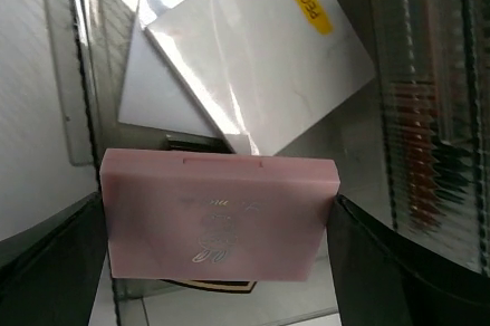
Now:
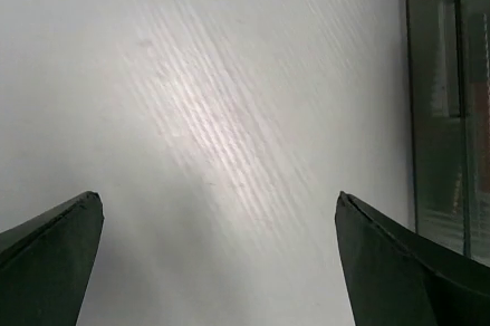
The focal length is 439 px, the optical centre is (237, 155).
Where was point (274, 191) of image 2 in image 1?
hidden
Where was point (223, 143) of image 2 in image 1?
hidden
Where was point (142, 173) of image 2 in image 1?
out of view
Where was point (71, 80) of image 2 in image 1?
out of view
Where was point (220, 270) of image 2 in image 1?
out of view
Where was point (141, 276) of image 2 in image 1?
out of view
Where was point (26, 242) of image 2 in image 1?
on the gripper
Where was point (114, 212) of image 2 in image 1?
out of view
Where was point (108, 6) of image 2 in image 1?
out of view
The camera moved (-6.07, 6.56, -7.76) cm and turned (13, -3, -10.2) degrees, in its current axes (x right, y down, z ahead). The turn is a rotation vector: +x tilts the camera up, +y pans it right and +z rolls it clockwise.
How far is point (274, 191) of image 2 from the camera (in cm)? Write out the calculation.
Same point in image 1: hidden, so can't triangulate
Estimated depth ≈ 28.9 cm
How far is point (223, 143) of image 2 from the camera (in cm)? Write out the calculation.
Same point in image 1: hidden, so can't triangulate
Estimated depth ≈ 28.3 cm
